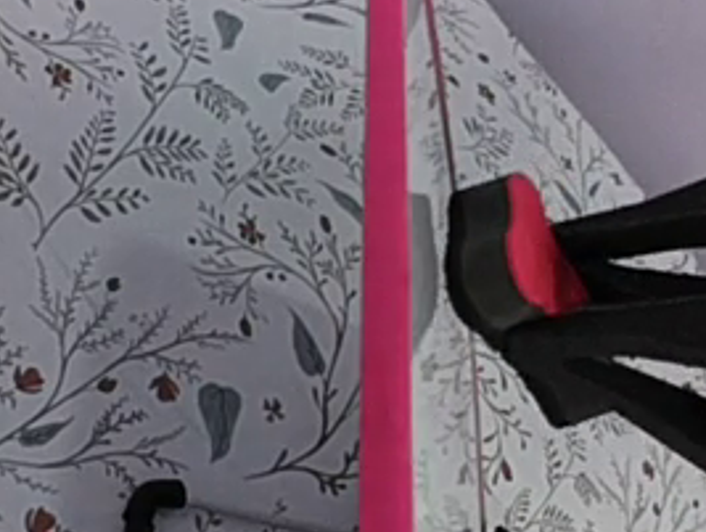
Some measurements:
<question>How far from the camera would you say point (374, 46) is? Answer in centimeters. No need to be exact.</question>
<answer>around 14 cm</answer>
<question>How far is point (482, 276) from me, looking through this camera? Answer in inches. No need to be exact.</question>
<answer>around 8 in</answer>
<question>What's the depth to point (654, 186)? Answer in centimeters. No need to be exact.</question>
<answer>around 73 cm</answer>
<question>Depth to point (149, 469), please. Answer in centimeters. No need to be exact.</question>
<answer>around 32 cm</answer>
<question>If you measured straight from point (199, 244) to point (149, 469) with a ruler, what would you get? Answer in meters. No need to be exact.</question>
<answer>around 0.11 m</answer>
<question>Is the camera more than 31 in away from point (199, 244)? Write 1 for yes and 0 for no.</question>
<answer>0</answer>
